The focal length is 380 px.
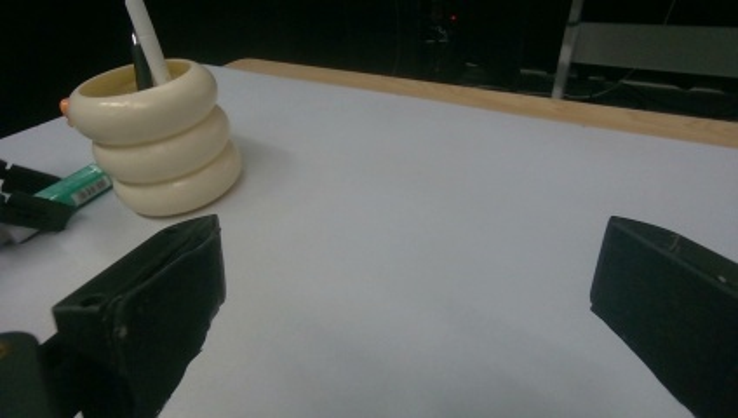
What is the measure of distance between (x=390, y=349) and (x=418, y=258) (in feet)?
0.217

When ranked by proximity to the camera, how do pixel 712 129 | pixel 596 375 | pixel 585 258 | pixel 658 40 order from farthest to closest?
pixel 658 40 → pixel 712 129 → pixel 585 258 → pixel 596 375

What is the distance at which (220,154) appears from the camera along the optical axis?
0.301 m

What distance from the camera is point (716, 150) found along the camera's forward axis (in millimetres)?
303

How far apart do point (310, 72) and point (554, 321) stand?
0.530m

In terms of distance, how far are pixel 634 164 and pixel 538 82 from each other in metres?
1.763

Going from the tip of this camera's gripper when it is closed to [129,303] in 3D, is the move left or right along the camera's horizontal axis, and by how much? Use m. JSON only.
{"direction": "left", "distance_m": 0.045}

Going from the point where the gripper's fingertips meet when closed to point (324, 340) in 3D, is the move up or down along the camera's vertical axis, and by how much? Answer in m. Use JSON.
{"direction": "down", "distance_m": 0.065}

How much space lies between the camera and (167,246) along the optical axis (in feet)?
0.234

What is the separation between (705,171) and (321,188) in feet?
0.970

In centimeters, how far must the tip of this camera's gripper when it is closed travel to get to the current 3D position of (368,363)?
10.8

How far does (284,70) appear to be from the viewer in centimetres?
62.5

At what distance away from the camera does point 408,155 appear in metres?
0.342

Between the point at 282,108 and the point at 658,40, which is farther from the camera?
the point at 658,40

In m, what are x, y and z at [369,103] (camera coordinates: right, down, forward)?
(0.002, -0.122, 0.440)

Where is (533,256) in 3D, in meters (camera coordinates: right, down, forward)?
(0.103, 0.030, 0.235)

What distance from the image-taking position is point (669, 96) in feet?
5.411

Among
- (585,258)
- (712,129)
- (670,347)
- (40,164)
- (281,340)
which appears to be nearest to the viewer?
(670,347)

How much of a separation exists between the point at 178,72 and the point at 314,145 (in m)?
0.131

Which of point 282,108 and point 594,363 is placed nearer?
point 594,363

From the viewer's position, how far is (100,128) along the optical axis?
0.814 feet

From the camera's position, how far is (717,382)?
6.3 centimetres

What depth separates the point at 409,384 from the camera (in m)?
0.182

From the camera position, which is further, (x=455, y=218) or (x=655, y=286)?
(x=455, y=218)

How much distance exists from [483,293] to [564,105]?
315 mm

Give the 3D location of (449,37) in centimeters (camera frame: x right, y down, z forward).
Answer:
(40.4, -84.8, 186.9)

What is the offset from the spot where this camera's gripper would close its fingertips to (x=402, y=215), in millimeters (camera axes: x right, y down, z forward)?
(17, -2, 167)
